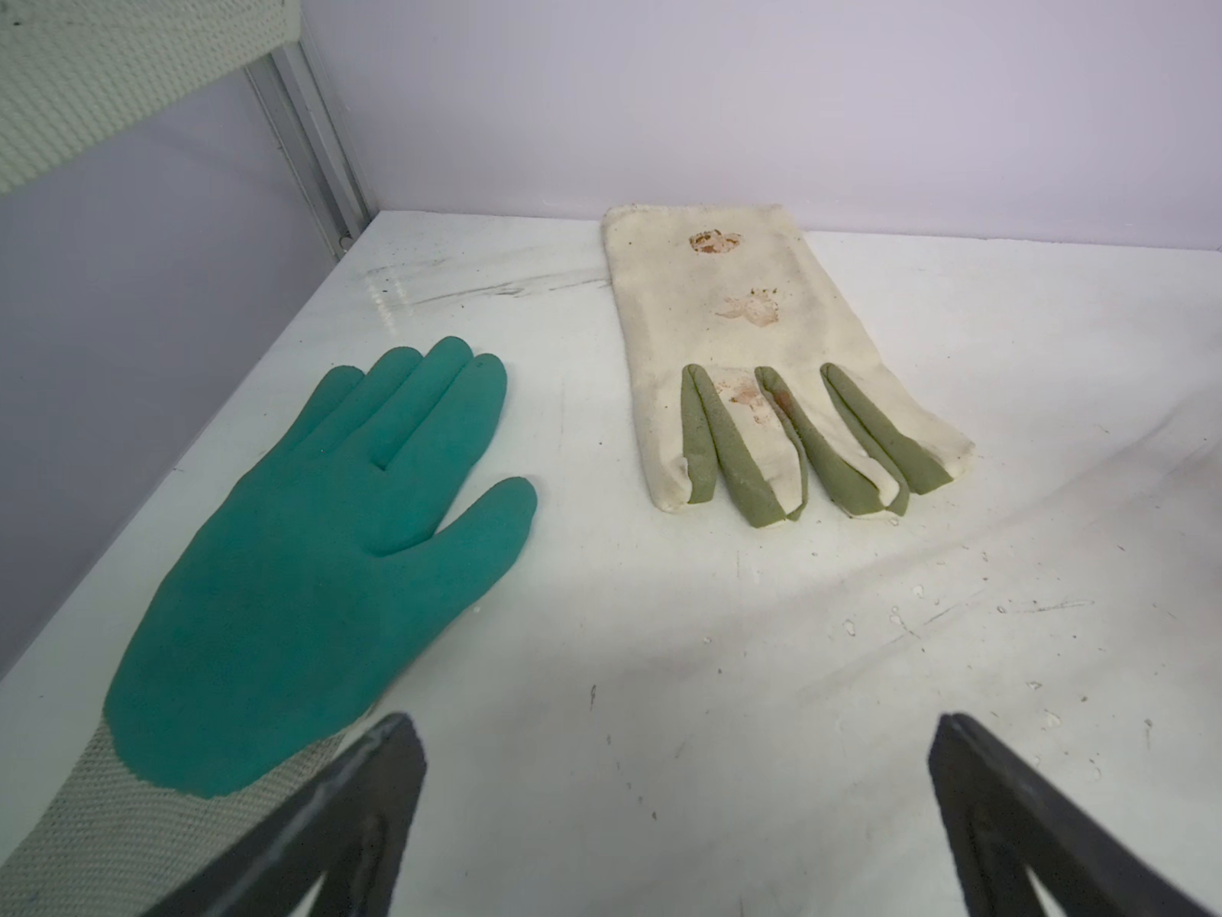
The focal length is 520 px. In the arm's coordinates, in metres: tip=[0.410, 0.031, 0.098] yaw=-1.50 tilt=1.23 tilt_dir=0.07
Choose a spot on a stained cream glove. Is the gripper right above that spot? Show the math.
Stained cream glove: at (766, 383)
Going straight down, the gripper lands at: (682, 832)
Gap right in the picture ≈ 0.043 m
Gap up in the picture ≈ 0.175 m
Picture right, in the arm's axes = (cos(yaw), sin(yaw)) = (cos(-1.50), sin(-1.50)) = (0.071, -0.997)
Picture up, in the arm's axes = (-sin(yaw), cos(yaw)) = (0.997, 0.071)
Move = gap right × picture right + gap up × picture up = 0.043 × (0.071, -0.997) + 0.175 × (0.997, 0.071) = (0.178, -0.030) m
Goal = tip + move = (0.410, 0.031) + (0.178, -0.030) = (0.588, 0.001) m
Length of the move = √(0.178² + (-0.030)²) = 0.181 m
Lined up (within 0.02 m)? 0.181 ≥ 0.02, so no
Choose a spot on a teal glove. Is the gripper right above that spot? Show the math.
Teal glove: at (312, 587)
Going straight down, the gripper lands at: (682, 832)
Gap right in the picture ≈ -0.129 m
Gap up in the picture ≈ 0.063 m
Picture right, in the arm's axes = (cos(yaw), sin(yaw)) = (cos(-1.50), sin(-1.50)) = (0.071, -0.997)
Picture up, in the arm's axes = (-sin(yaw), cos(yaw)) = (0.997, 0.071)
Move = gap right × picture right + gap up × picture up = -0.129 × (0.071, -0.997) + 0.063 × (0.997, 0.071) = (0.054, 0.133) m
Goal = tip + move = (0.410, 0.031) + (0.054, 0.133) = (0.464, 0.164) m
Length of the move = √(0.054² + 0.133²) = 0.144 m
Lined up (within 0.02 m)? 0.144 ≥ 0.02, so no
